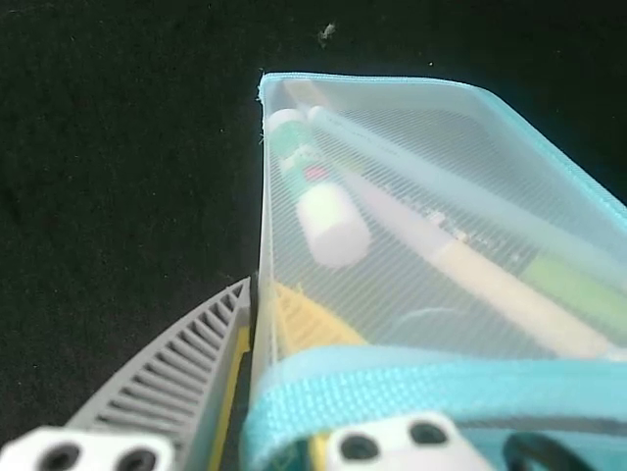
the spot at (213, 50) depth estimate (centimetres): 26.0
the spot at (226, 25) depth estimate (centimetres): 26.0
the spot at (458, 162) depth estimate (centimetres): 22.7
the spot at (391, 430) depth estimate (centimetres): 7.5
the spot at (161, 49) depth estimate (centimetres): 26.0
